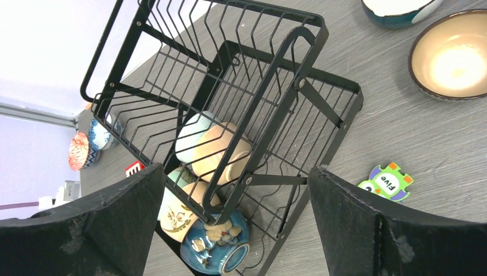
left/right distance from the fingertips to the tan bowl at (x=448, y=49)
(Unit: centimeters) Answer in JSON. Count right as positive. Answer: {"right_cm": 27.6}
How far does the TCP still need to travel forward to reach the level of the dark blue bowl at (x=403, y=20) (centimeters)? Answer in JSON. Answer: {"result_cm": 27.0}
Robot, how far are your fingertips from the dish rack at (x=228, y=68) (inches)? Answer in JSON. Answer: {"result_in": 17.4}
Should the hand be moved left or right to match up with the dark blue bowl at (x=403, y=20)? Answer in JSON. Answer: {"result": "right"}
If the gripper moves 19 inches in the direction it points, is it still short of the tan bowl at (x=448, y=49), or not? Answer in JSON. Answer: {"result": false}
